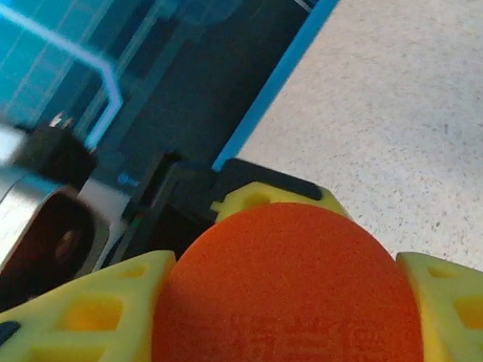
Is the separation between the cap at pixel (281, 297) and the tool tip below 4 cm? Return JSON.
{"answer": true}

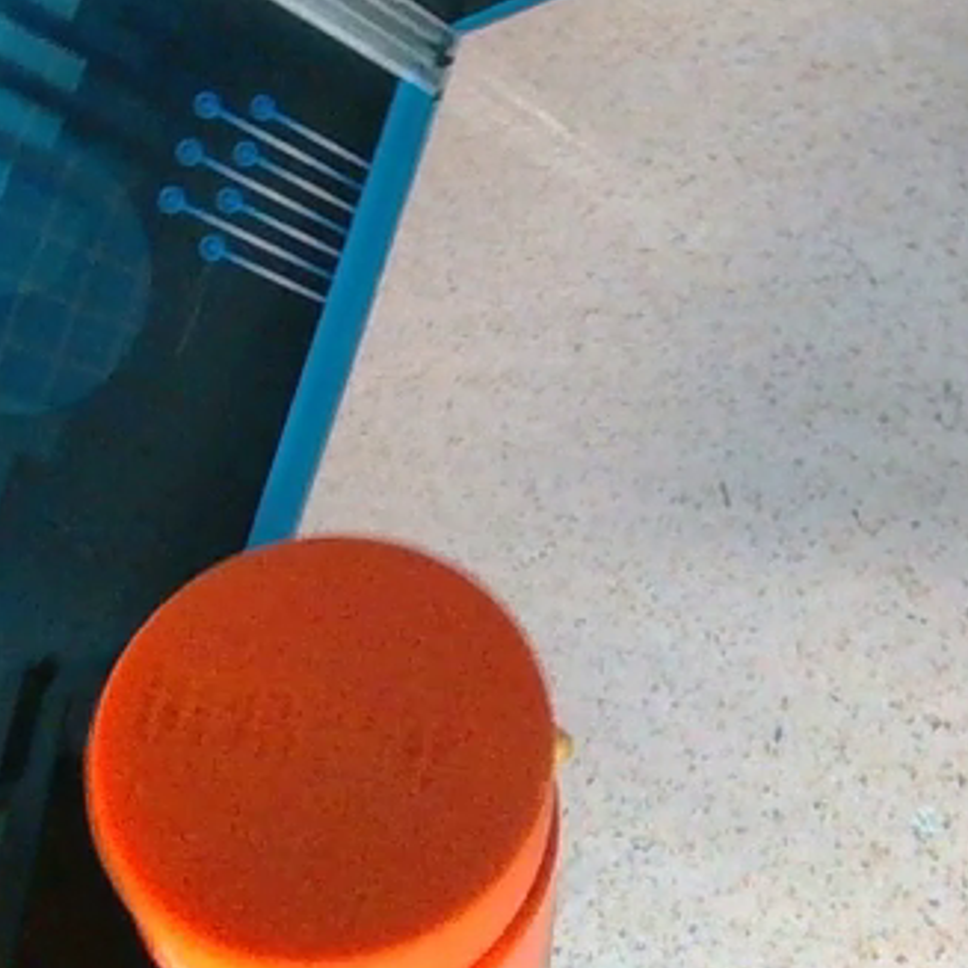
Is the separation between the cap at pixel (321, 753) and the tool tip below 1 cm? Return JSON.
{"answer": false}

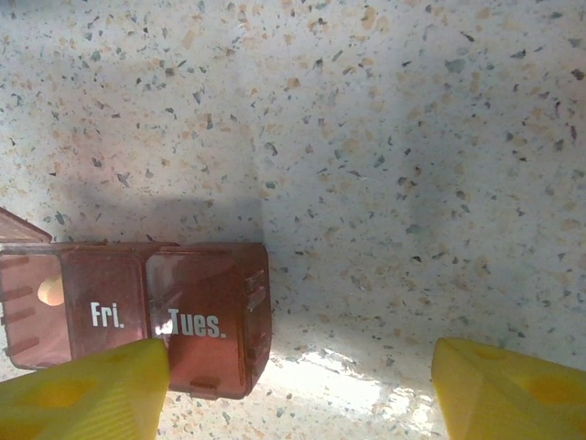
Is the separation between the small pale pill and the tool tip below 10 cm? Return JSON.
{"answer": true}

